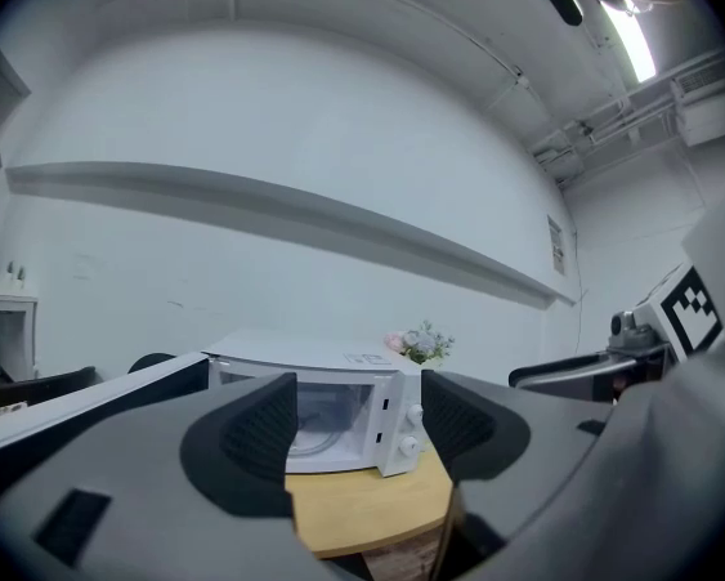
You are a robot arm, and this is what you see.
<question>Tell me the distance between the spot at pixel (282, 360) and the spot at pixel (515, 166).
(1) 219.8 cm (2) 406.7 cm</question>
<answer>1</answer>
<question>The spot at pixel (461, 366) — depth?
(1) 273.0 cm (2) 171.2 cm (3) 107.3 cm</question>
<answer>3</answer>
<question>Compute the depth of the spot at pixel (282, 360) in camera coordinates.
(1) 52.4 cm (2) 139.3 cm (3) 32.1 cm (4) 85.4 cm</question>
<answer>3</answer>
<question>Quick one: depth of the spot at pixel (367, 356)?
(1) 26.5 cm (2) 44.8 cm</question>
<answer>2</answer>
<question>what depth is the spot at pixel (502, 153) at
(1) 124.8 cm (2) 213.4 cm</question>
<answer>1</answer>
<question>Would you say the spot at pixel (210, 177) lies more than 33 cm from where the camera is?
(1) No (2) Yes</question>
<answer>2</answer>
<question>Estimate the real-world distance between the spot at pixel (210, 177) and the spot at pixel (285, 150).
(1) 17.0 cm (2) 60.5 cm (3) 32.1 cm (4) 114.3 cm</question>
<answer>3</answer>
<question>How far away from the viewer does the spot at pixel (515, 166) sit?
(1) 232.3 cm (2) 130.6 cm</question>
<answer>2</answer>
